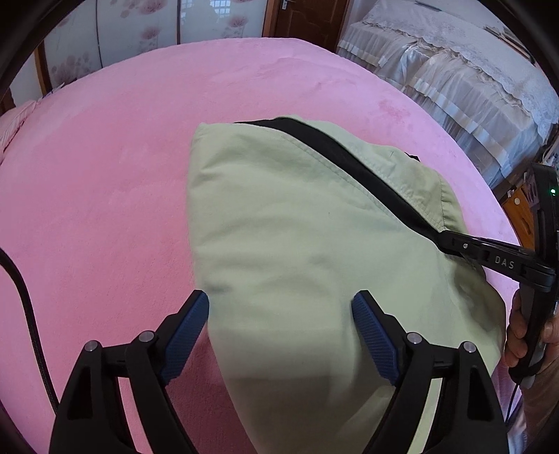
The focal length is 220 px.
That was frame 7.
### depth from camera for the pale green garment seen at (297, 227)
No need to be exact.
13 centimeters

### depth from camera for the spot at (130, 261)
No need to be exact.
14 centimeters

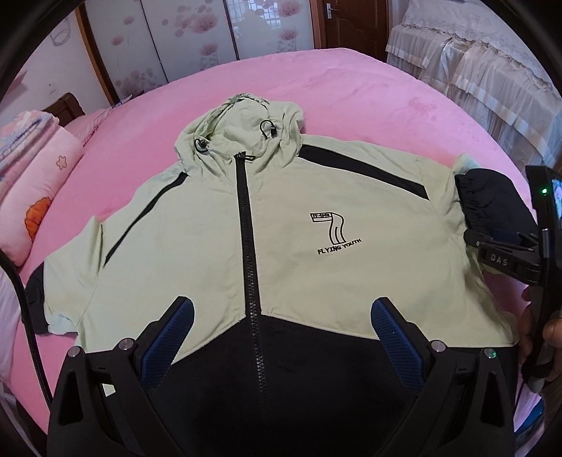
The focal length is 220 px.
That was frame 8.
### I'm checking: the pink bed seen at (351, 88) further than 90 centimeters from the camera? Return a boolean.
false

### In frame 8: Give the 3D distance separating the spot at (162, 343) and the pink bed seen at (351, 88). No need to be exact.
65 centimeters

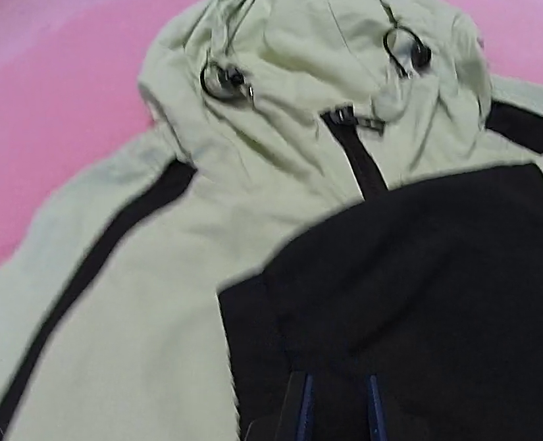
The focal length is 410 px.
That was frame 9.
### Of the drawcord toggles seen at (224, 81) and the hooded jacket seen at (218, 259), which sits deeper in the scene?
the drawcord toggles

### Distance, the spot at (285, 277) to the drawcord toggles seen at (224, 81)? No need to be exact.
13 centimeters

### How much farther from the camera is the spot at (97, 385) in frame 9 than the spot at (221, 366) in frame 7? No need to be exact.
6 centimeters

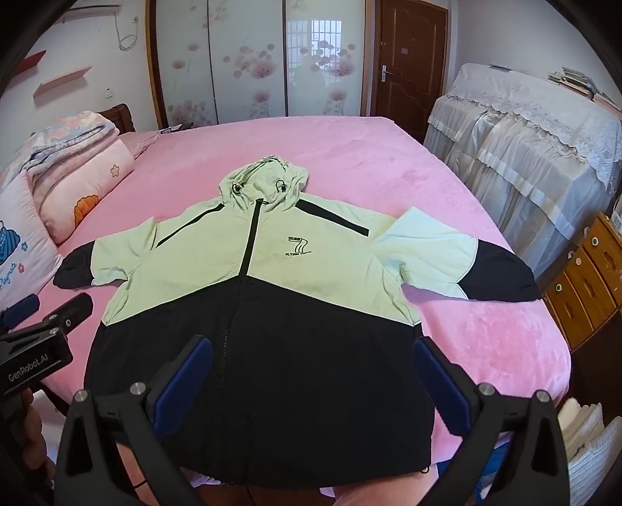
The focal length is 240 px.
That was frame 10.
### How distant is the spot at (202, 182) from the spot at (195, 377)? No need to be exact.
75 centimeters

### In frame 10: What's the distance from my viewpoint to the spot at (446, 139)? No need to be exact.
136 centimeters

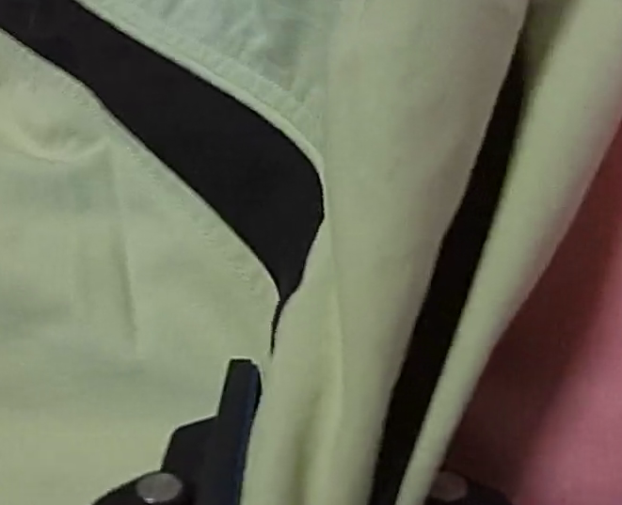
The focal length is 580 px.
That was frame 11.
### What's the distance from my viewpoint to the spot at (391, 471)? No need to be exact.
8 centimeters

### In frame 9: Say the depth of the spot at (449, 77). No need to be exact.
23 centimeters

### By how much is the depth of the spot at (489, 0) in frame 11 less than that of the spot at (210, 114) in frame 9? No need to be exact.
14 centimeters

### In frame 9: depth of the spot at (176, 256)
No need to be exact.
19 centimeters

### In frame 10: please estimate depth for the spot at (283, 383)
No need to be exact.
27 centimeters

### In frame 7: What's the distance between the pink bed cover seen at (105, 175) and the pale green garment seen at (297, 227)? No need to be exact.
23 centimeters

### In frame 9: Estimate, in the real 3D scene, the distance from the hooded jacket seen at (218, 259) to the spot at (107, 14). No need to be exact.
45 centimeters

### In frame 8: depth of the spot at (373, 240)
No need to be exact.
22 centimeters

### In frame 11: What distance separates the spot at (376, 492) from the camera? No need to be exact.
8 centimeters

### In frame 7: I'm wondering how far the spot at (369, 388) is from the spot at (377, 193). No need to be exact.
15 centimeters

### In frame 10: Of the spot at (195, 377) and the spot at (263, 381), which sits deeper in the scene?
the spot at (263, 381)

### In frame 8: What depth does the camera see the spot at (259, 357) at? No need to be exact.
16 centimeters

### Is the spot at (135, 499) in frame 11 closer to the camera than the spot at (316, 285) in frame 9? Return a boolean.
true

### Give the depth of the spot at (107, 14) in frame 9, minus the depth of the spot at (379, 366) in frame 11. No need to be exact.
38 centimeters

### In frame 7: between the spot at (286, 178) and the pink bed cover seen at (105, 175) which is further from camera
the pink bed cover seen at (105, 175)

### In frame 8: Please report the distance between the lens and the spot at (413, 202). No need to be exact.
23 centimeters

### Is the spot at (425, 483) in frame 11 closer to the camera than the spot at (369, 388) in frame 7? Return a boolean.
true

